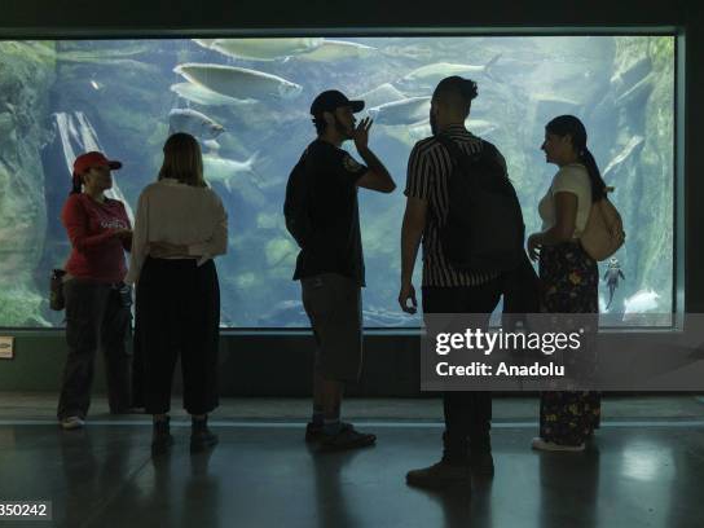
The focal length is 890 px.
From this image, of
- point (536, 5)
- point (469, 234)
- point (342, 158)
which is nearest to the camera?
point (469, 234)

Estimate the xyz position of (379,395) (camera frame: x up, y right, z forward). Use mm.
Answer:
(-917, 194, 6192)

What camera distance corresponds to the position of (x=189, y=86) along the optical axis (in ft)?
21.4

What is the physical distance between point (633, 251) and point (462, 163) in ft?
10.0

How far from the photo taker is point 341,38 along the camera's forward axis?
21.0 ft

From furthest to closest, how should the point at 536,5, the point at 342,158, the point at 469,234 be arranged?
the point at 536,5 → the point at 342,158 → the point at 469,234

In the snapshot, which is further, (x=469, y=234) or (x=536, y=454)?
(x=536, y=454)

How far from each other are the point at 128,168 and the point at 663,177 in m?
3.90

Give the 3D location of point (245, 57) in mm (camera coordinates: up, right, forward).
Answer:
(1507, -779, 6470)

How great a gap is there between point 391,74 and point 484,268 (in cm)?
306

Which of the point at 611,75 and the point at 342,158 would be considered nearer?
the point at 342,158

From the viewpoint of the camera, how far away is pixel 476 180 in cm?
388

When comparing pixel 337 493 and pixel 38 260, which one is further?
pixel 38 260

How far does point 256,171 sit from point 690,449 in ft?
11.7

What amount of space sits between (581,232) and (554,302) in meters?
0.39

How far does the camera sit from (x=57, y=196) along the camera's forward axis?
658cm

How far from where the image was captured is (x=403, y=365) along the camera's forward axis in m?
6.20

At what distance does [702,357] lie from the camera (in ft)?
20.2

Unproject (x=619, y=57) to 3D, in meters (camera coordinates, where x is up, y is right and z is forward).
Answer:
(1.48, 1.92, 6.38)

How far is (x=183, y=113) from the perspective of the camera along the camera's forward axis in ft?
21.6

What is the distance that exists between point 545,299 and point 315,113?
61.3 inches

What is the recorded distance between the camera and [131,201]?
666cm

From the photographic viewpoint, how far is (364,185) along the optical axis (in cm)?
461
